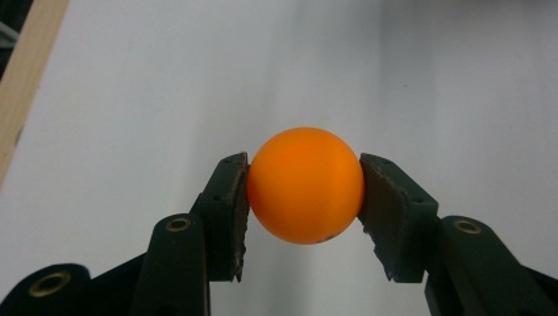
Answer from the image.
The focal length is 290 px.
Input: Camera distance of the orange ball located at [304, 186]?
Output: Depth: 7 cm.
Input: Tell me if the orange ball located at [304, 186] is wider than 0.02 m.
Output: yes
